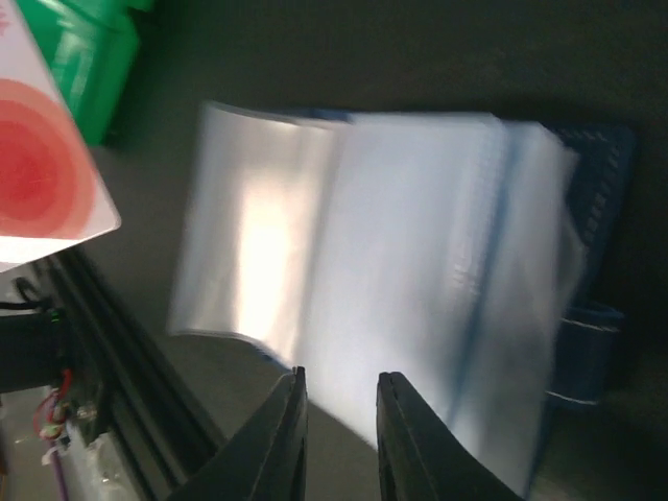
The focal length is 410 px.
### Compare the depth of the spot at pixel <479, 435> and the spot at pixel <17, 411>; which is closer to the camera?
The spot at pixel <479, 435>.

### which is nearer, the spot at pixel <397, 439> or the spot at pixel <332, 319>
The spot at pixel <397, 439>.

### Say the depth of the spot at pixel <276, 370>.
Approx. 174 millimeters.

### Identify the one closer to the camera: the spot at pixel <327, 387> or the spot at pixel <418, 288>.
The spot at pixel <418, 288>.

